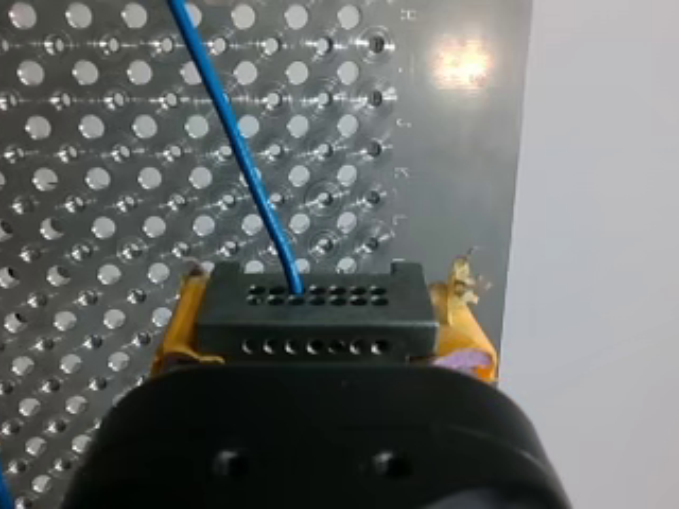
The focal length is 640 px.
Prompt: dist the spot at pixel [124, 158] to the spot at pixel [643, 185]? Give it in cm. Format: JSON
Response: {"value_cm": 26.1}

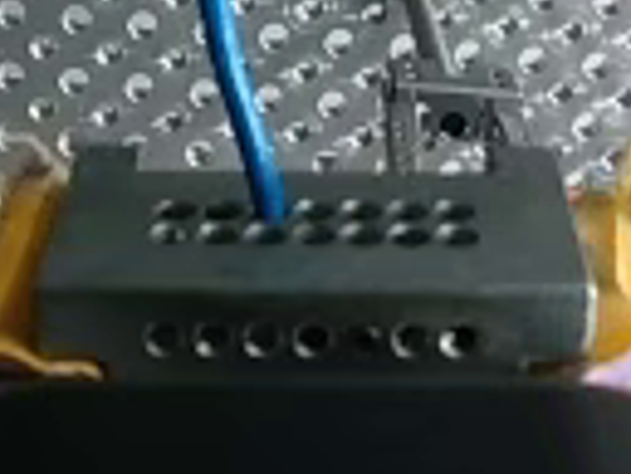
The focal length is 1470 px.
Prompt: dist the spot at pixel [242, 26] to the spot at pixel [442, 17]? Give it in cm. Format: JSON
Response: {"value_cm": 6.4}

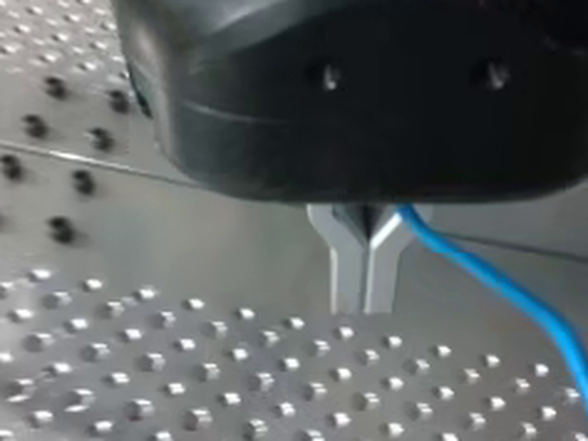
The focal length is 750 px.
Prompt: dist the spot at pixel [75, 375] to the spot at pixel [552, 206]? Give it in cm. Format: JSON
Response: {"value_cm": 24.1}

